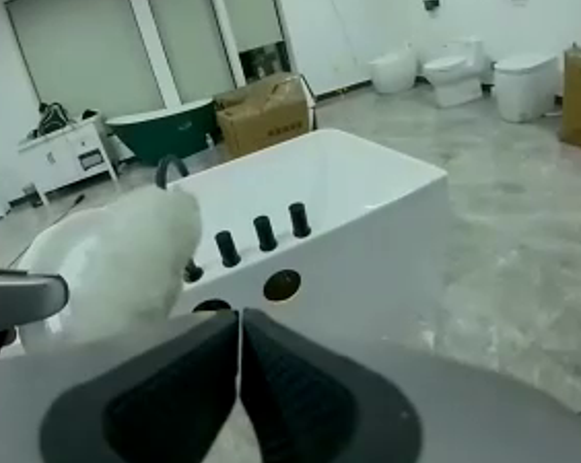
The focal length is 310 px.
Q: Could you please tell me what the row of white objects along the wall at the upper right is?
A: They are white toilet fixtures standing along the wall.
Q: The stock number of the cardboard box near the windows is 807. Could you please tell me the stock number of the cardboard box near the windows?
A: The stock number of that cardboard box is 807.
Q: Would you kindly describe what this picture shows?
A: A gripper is in front of a white bathtub with black fittings, in a room with a grey floor, other bathroom fixtures and cardboard boxes.
Q: What's the range from the camera to the tub @ (x=347, y=186)? No need to be exact.
A: About 1.4 m.
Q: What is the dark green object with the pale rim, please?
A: A freestanding bathtub
